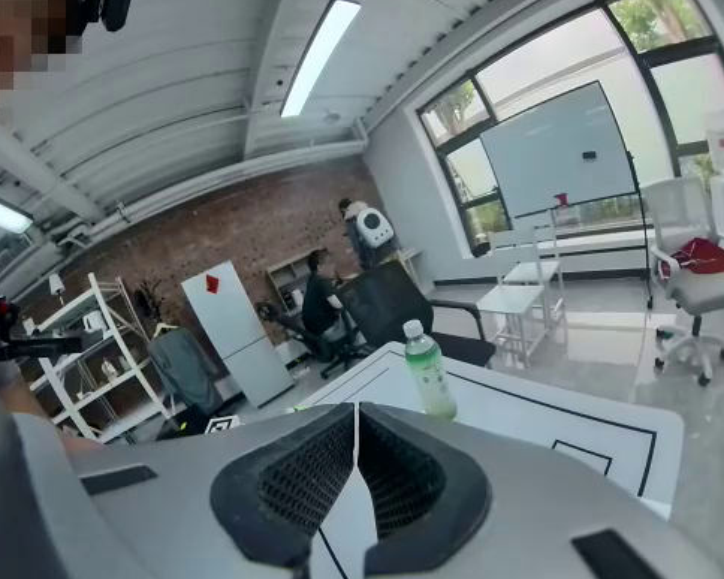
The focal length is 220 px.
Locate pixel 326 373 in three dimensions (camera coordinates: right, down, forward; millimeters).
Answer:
(-361, 868, 2221)

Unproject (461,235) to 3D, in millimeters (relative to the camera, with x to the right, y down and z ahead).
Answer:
(1356, -737, 2904)

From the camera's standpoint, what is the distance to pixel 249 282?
260.6 cm

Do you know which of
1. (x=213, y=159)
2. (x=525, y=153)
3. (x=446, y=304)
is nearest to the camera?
(x=446, y=304)

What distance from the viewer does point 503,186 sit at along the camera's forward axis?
1816 mm

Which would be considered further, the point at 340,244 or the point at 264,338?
the point at 340,244

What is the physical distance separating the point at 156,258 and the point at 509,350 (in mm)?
3675

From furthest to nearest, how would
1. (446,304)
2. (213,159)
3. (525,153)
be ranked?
(213,159) → (525,153) → (446,304)

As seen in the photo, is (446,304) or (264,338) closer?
(446,304)

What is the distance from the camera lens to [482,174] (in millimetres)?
2499

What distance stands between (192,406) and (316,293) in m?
1.633

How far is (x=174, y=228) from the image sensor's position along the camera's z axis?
2.149 m

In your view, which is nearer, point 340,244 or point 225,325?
point 225,325

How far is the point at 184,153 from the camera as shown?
185.5cm

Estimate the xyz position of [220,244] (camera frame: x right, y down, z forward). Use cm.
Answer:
(-171.7, -55.8, 243.8)

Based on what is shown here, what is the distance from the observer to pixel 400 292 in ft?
4.255

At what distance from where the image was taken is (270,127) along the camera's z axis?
7.400 feet

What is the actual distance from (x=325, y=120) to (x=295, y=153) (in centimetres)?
64.9

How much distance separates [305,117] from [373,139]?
1.175 m

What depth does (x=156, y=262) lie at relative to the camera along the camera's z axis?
2046mm

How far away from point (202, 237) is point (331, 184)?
6.333 feet

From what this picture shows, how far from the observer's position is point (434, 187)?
277.6 centimetres

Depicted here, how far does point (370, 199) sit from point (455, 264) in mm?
1675
